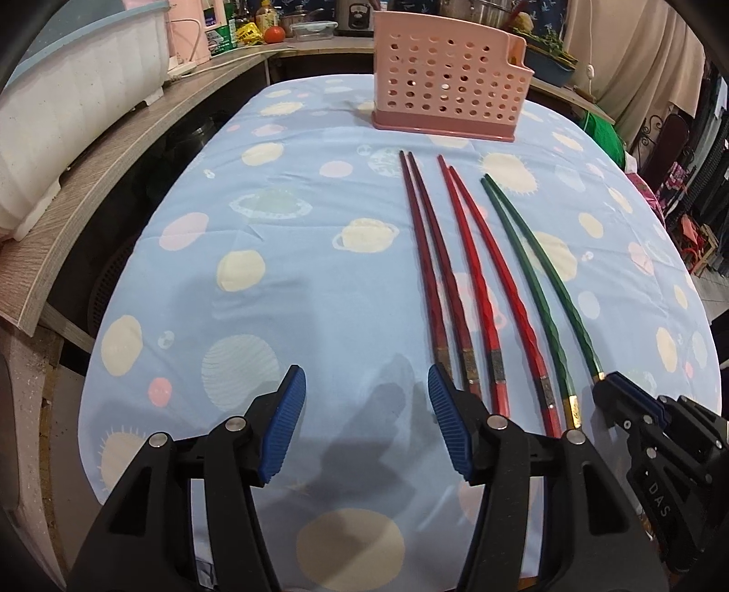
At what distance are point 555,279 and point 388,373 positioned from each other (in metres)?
0.141

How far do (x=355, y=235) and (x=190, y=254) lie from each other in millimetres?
127

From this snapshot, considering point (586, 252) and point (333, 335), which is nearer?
point (333, 335)

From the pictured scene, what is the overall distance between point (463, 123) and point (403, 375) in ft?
0.948

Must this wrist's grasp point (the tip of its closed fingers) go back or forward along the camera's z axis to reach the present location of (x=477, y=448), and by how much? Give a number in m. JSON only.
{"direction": "back", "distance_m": 0.062}

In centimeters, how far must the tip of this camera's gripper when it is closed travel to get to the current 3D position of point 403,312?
4.4

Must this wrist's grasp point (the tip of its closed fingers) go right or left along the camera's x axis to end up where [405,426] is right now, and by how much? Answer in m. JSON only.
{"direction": "right", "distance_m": 0.020}

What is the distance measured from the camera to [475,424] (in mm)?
77

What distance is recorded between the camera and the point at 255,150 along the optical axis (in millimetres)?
255

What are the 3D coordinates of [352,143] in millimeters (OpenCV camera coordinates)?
(-14, -155, 258)

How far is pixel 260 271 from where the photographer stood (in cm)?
17.3

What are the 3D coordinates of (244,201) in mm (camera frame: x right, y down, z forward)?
(-102, -79, 211)

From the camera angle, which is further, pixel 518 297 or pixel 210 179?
pixel 210 179

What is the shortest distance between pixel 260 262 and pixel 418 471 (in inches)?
6.16

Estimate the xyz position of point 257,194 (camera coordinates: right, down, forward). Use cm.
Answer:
(-9.2, -8.6, 21.5)

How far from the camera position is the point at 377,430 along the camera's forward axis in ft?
0.413

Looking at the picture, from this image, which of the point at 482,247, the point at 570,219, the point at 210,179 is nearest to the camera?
the point at 482,247

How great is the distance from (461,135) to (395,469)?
1.088 feet

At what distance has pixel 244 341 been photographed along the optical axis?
5.83 inches

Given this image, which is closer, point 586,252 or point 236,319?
point 236,319

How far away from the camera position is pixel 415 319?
15.8 centimetres

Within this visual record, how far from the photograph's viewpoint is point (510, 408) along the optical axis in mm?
129

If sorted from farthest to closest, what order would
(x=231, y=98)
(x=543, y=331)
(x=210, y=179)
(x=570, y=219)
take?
(x=231, y=98) → (x=210, y=179) → (x=570, y=219) → (x=543, y=331)

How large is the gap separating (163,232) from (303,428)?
7.99 inches

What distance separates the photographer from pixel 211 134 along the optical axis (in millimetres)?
470

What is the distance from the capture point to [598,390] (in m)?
0.125

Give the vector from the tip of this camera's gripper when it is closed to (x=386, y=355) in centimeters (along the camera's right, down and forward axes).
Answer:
(1.1, -0.3, 1.6)
